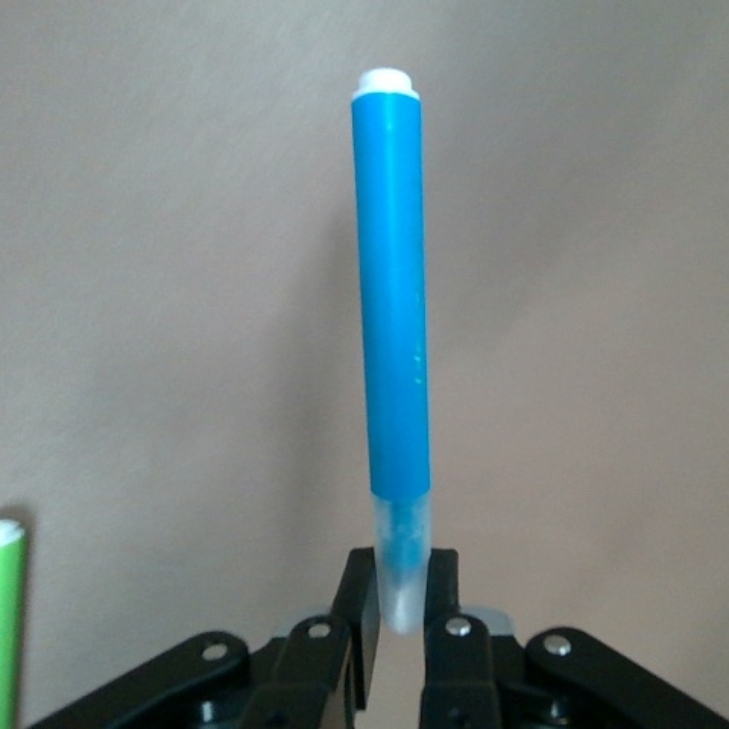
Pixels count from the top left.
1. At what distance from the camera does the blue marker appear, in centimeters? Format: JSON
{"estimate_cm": 12.7}
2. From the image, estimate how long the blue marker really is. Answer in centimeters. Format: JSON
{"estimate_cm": 13.0}
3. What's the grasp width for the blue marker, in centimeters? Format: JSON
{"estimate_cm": 1.4}
